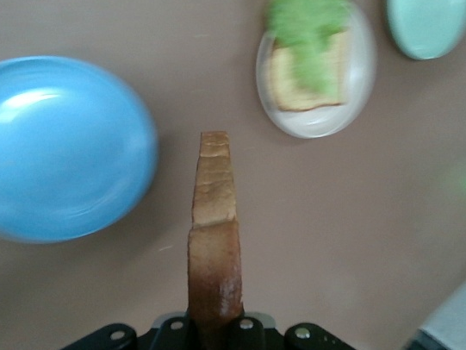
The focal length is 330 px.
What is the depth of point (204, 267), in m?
0.118
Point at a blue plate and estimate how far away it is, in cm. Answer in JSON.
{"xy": [59, 137], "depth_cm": 36.5}
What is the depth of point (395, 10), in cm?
53.7
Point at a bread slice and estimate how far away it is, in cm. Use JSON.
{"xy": [291, 96], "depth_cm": 47.0}
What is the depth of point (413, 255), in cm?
76.5
